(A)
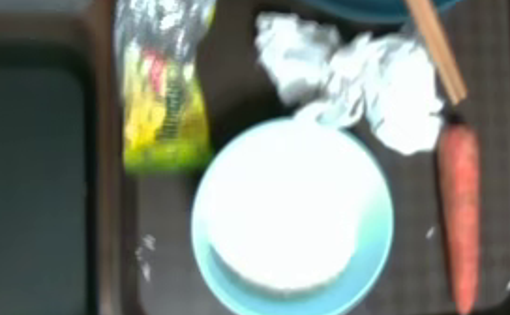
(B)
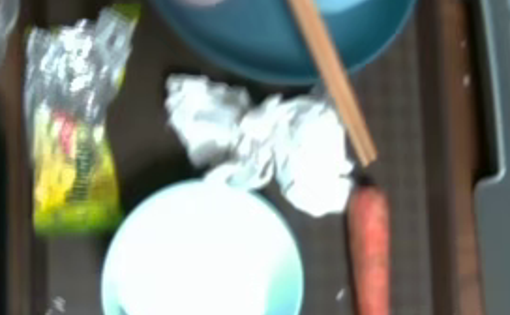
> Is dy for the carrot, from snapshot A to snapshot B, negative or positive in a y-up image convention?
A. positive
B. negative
B
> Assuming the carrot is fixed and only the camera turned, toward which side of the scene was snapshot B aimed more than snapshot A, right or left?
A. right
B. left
A
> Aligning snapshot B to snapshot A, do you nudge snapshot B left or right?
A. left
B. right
B
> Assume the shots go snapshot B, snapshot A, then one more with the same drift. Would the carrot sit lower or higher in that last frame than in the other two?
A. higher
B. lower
A
